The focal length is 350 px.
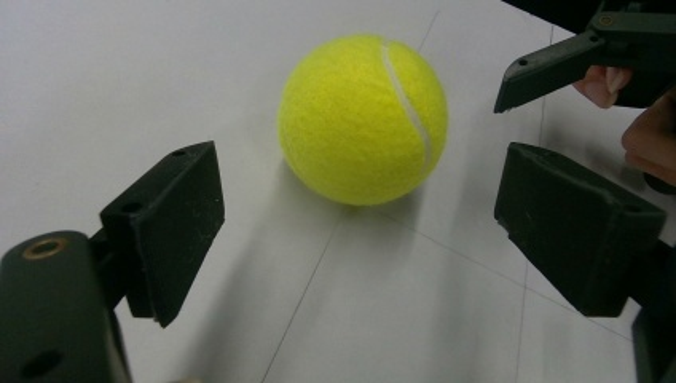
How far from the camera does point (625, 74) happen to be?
0.482 ft

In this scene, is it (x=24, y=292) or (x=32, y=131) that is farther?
(x=32, y=131)

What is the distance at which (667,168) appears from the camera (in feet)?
0.59

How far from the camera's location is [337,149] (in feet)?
0.38

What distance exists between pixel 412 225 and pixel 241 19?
15.7 cm

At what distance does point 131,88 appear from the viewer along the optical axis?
0.533 ft

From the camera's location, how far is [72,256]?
63mm

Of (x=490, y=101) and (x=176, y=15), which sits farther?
(x=490, y=101)

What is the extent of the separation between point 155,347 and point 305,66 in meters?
0.11

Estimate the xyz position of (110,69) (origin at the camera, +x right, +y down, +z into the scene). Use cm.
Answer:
(-10.9, -5.9, 16.5)

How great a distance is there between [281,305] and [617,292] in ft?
0.34

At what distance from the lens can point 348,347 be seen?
130 mm

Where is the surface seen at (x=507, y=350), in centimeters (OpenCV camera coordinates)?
(7.2, 6.7, 14.5)

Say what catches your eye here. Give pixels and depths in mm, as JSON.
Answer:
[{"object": "ball", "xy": [362, 120], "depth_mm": 111}]

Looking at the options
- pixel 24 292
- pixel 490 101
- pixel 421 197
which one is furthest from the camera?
pixel 490 101

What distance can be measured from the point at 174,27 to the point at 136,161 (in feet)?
0.29

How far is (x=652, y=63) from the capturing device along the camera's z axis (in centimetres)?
13.8

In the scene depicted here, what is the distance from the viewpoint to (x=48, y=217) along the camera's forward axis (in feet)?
0.41
